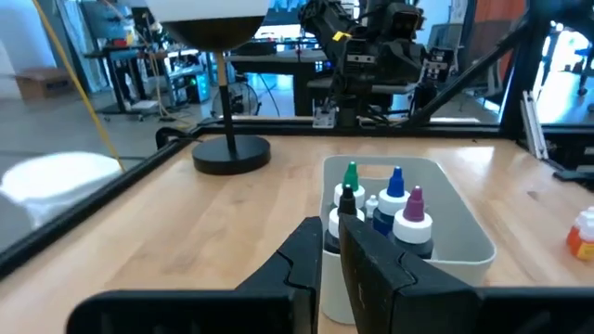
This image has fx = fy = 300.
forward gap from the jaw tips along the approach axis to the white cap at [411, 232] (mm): 100
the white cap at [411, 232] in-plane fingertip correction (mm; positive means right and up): [+74, -65]
